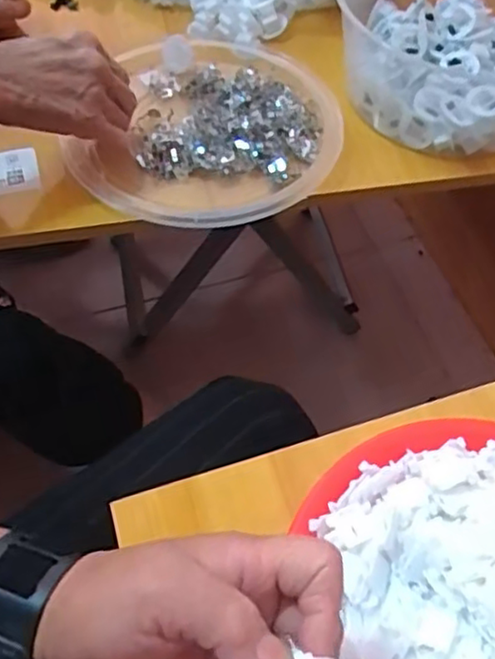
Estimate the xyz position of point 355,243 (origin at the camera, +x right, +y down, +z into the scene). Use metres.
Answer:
(0.200, -0.160, 1.209)

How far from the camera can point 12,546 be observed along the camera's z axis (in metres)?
0.28

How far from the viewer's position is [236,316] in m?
1.23

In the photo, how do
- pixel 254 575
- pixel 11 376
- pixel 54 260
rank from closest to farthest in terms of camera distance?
pixel 254 575 → pixel 11 376 → pixel 54 260

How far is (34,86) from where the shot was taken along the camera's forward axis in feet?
1.52

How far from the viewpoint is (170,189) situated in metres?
0.55

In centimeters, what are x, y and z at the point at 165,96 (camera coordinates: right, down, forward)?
(-7.6, -21.5, 60.7)

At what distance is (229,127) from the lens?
572mm

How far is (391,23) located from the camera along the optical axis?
1.987 ft

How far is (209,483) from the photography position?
1.356 feet

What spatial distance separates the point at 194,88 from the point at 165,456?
34.3 centimetres

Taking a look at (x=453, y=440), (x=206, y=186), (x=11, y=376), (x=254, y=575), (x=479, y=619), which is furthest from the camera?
(x=11, y=376)

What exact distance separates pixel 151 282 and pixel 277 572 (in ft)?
3.17

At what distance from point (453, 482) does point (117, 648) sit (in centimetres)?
21.0

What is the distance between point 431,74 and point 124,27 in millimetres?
340

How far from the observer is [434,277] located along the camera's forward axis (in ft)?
3.93

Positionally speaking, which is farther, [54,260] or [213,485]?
[54,260]

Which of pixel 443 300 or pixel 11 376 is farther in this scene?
pixel 443 300

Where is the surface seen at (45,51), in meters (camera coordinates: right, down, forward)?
(-0.144, -0.199, 0.469)

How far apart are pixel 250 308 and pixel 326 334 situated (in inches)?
5.82

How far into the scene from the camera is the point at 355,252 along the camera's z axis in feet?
3.98

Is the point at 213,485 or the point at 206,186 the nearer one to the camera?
the point at 213,485

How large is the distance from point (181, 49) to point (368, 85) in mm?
178
